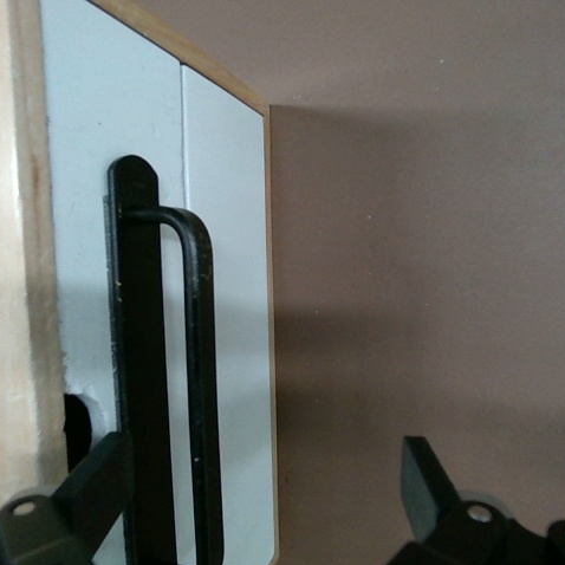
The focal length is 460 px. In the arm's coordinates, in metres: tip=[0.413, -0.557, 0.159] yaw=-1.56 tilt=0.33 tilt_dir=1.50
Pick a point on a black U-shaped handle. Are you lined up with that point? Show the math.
Black U-shaped handle: at (136, 215)
Where the gripper would land: (358, 361)
Offset right in the image: about -0.053 m
Offset up in the image: about 0.092 m
Image right, in the arm's axes = (cos(yaw), sin(yaw)) = (cos(-1.56), sin(-1.56)) = (0.011, -1.000)
Image up, in the arm's axes = (-sin(yaw), cos(yaw)) = (1.000, 0.011)
Move = offset right * image right + offset up * image up = -0.053 * (0.011, -1.000) + 0.092 * (1.000, 0.011) = (0.091, 0.054) m
Goal = tip + move = (0.413, -0.557) + (0.091, 0.054) = (0.504, -0.503) m
Length of the move = sqrt(0.091^2 + 0.054^2) = 0.106 m
Lined up (within 0.02 m)? 0.106 >= 0.02, so no
